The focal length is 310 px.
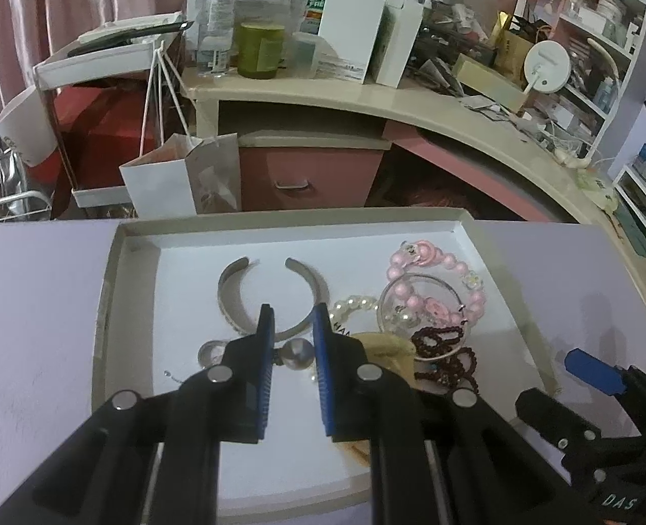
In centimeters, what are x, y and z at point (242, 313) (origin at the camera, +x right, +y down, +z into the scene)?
(-5.1, 3.3, 19.4)

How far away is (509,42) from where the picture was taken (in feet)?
2.154

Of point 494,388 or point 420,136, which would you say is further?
point 420,136

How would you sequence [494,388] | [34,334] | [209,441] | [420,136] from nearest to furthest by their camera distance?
[209,441] → [34,334] → [494,388] → [420,136]

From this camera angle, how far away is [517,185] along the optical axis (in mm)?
559

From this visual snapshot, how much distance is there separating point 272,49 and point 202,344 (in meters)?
0.467

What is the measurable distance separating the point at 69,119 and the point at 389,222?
0.523 meters

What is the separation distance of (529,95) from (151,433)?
40.06 inches

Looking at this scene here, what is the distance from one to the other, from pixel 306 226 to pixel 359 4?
18.48 inches

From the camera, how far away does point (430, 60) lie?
24.37 inches

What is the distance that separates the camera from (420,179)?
911 mm

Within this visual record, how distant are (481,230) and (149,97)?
45.1 centimetres

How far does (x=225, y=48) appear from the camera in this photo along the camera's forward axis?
0.401m

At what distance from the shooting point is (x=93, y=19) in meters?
0.434

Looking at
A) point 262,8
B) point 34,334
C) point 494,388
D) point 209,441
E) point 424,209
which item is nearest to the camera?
point 209,441

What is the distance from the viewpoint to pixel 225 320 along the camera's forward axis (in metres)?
0.189

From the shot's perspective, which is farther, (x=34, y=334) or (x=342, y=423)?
(x=34, y=334)

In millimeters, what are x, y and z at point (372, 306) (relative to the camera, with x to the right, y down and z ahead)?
(36, 31, 219)

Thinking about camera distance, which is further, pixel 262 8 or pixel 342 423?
pixel 262 8

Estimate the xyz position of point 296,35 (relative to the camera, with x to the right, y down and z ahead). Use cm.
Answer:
(-3.9, -39.8, 44.5)

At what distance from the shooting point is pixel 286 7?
40.9cm

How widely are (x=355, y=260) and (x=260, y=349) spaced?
6.25 inches

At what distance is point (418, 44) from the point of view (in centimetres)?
64.5
